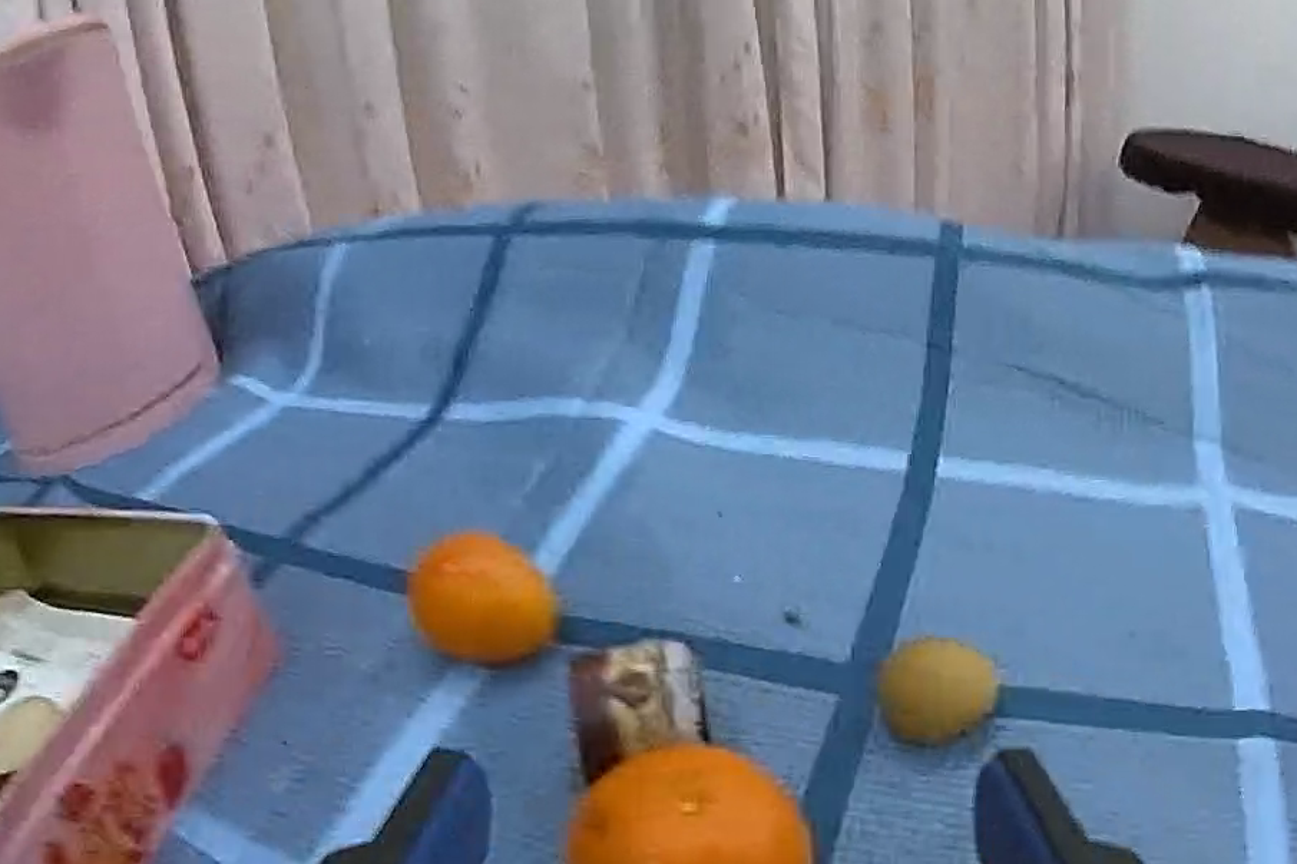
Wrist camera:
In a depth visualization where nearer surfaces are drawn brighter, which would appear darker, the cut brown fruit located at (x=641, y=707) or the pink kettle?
The pink kettle.
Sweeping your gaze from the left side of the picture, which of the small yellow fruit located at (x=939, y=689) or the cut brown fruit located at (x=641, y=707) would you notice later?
The small yellow fruit.
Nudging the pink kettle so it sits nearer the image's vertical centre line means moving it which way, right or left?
Right.
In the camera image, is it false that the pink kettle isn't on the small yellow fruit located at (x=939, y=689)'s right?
No.
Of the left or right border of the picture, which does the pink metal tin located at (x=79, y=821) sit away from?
Right.
